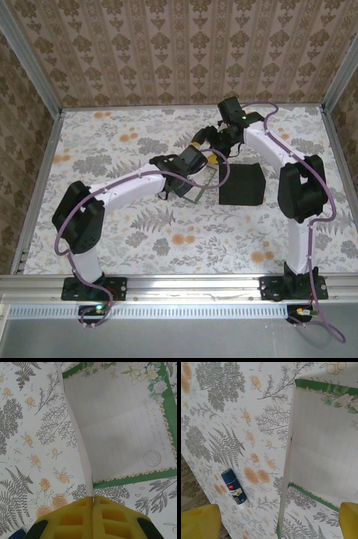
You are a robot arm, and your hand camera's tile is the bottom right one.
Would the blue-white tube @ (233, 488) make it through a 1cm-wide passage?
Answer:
nope
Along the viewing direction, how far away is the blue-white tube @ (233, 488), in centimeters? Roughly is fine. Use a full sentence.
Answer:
The camera is separated from the blue-white tube @ (233, 488) by 38cm.
